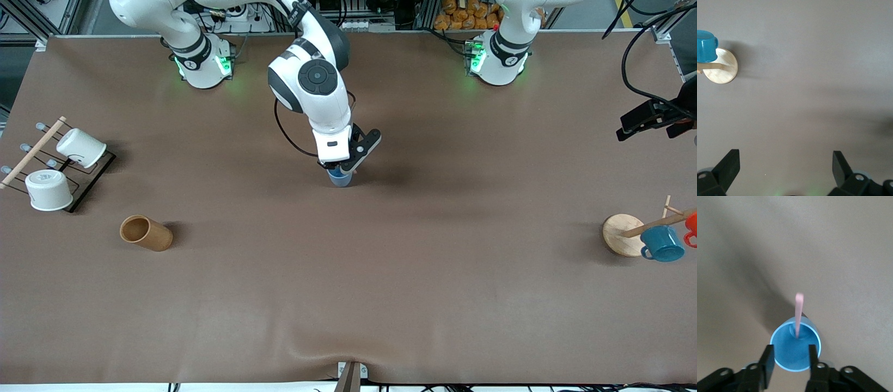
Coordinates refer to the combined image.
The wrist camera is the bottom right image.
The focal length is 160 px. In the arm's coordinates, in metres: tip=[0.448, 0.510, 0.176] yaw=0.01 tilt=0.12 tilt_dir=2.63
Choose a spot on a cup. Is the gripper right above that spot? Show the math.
Cup: pixel (792, 353)
Going straight down, the gripper lands at: (803, 320)
Error right in the image ≈ -0.019 m
Error up in the image ≈ -0.055 m
Image right, in the arm's axes = (cos(yaw), sin(yaw)) = (cos(0.01), sin(0.01)) = (1.000, 0.010)
Image up, in the arm's axes = (-sin(yaw), cos(yaw)) = (-0.010, 1.000)
Move = error right * image right + error up * image up = -0.019 * (1.000, 0.010) + (-0.055) * (-0.010, 1.000) = (-0.018, -0.055) m
Target = tip + move = (0.448, 0.510) + (-0.018, -0.055) = (0.430, 0.455) m
Length of the move = sqrt((-0.018)^2 + (-0.055)^2) = 0.058 m
Lined up (within 0.02 m)? 0.058 >= 0.02, so no
